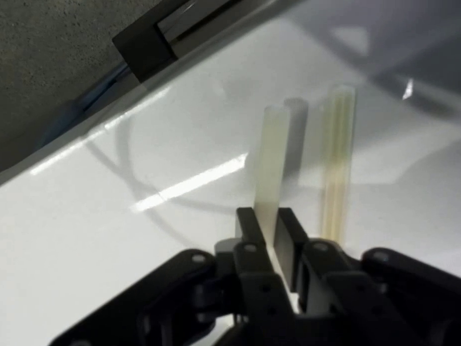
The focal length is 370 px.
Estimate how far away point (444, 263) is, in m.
0.19
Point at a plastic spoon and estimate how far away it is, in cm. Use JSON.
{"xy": [273, 155], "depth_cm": 16.7}
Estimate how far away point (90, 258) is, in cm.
25.1
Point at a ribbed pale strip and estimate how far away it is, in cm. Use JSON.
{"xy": [337, 165], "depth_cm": 16.7}
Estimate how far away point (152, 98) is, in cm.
17.1
